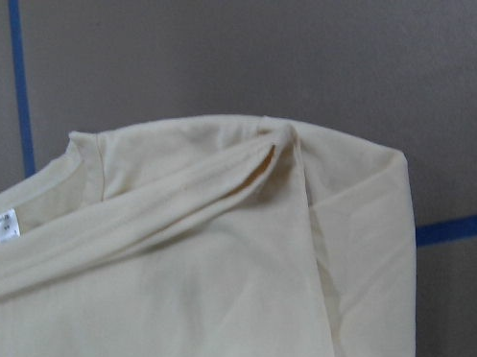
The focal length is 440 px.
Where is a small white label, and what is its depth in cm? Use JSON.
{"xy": [7, 223], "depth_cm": 31.3}
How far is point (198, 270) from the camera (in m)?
0.248
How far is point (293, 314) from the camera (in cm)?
23.1
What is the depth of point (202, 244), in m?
0.250
